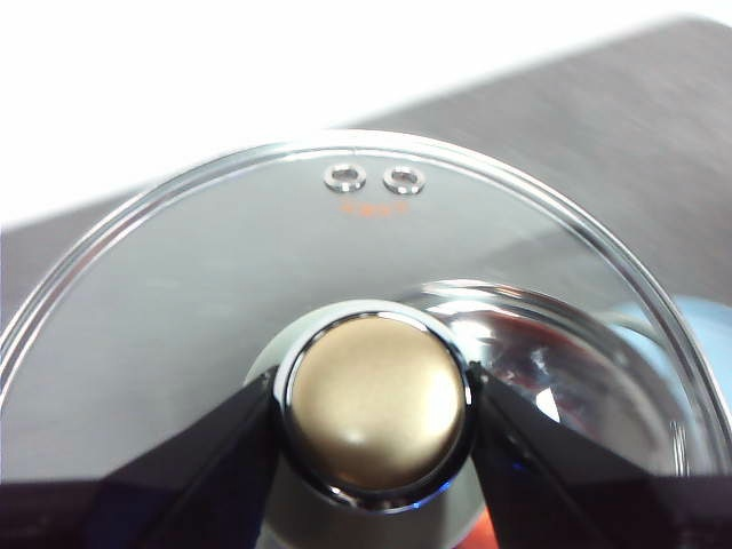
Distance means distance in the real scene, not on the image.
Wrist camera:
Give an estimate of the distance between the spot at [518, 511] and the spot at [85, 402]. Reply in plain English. It comes to 51.6 centimeters.
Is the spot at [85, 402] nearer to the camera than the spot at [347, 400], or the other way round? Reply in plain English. The spot at [347, 400] is closest.
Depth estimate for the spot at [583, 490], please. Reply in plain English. 7.5 centimeters, roughly.
